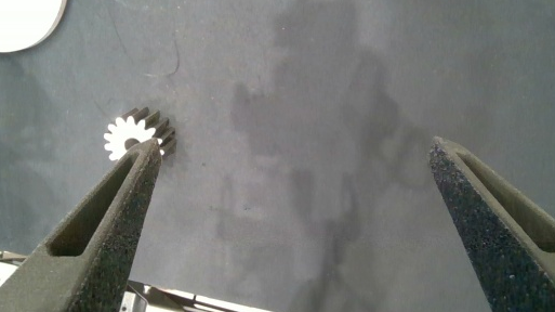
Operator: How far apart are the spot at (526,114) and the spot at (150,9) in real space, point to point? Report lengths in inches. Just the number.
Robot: 11.7
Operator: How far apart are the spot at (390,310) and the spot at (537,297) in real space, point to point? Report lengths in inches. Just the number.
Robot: 12.4
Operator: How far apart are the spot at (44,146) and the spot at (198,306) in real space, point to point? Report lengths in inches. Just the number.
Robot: 10.7
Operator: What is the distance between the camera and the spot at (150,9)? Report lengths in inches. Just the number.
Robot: 10.5
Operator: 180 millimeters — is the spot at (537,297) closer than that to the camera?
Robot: Yes
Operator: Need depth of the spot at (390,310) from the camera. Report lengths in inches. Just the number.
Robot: 14.1
